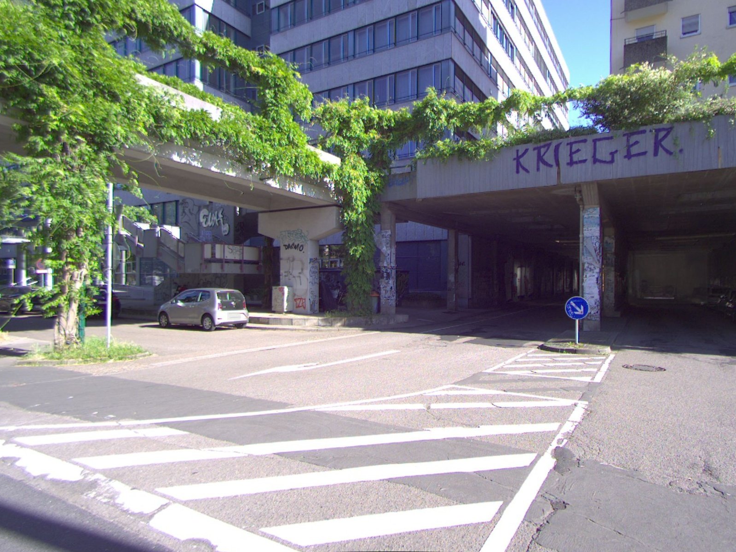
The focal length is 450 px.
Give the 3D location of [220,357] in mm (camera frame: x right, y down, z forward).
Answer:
(-3269, 1740, 10274)

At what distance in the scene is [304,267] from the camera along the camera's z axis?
1931cm

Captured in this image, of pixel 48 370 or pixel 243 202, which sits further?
pixel 243 202

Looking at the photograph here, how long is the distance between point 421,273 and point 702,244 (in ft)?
102

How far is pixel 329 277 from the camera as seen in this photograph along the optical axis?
28.5m

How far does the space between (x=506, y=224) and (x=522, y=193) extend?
10.9 metres

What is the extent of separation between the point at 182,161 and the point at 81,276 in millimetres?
4263

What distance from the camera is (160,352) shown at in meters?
10.8

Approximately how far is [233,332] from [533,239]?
29324mm

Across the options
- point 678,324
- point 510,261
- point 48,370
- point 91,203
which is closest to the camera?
point 48,370

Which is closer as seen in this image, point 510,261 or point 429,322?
point 429,322

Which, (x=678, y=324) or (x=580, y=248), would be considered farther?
(x=678, y=324)

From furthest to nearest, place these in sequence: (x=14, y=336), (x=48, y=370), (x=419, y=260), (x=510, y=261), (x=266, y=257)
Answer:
(x=510, y=261), (x=419, y=260), (x=266, y=257), (x=14, y=336), (x=48, y=370)

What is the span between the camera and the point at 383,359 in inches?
395

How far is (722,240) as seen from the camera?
36591 mm

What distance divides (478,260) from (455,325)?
1310 centimetres

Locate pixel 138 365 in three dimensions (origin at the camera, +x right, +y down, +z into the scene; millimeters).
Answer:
(-4624, 1740, 9414)

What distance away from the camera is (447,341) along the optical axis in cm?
1343

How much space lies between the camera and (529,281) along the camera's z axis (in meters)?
43.3

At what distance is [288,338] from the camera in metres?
13.7

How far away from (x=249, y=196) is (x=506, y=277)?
23.6 m

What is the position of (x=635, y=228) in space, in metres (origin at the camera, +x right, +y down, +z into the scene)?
(18.40, -3.10, 30.11)

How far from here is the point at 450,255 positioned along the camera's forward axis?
26061 mm
